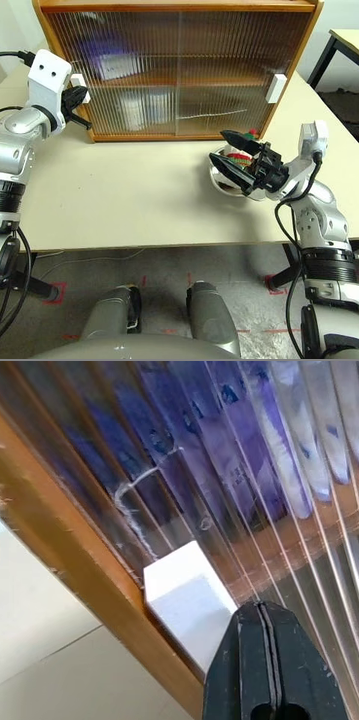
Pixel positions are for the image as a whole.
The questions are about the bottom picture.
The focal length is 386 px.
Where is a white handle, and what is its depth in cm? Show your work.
Position in the image: (188, 604)
Endpoints: (165, 626), (225, 588)
Size in the image = √((225 - 165)² + (626 - 588)²) = 71 px
Actual size ≈ 1.8 cm
Depth = focal length · actual size / size in the image = 386 · 1.8 / 71 = 9.8 cm
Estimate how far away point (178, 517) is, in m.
0.101
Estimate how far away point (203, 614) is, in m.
0.100
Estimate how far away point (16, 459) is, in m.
0.076
